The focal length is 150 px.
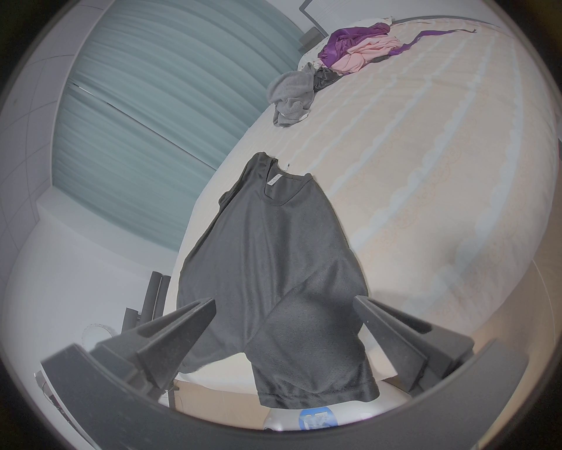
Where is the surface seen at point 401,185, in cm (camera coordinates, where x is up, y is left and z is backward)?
(3.9, -11.9, -12.3)

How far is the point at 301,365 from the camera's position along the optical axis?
0.109 metres

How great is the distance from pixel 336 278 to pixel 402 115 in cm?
23.1

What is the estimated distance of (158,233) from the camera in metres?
1.989

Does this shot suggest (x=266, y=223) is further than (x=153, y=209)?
No

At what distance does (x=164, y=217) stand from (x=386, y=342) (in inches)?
97.74

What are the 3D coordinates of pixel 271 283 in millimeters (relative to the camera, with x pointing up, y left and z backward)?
(-76, 12, -188)

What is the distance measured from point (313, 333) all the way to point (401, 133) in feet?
0.801

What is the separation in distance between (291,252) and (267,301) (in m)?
0.069

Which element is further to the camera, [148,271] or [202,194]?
[148,271]

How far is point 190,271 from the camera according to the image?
48.8cm

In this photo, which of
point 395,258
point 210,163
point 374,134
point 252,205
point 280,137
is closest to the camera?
point 395,258

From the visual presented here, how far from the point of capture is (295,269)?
0.172 metres

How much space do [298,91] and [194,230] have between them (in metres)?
0.788

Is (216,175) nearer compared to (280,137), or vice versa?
(280,137)

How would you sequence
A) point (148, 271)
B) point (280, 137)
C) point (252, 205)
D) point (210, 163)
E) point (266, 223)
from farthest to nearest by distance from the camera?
1. point (148, 271)
2. point (210, 163)
3. point (280, 137)
4. point (252, 205)
5. point (266, 223)

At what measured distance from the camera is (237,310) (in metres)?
0.215

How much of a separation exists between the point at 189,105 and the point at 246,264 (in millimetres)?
1652

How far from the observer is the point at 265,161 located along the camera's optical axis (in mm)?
354

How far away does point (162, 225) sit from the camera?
1924 millimetres

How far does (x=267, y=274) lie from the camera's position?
0.667 feet

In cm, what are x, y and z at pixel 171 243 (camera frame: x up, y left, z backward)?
(-30.4, 182.0, -219.8)

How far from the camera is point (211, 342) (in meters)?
0.227
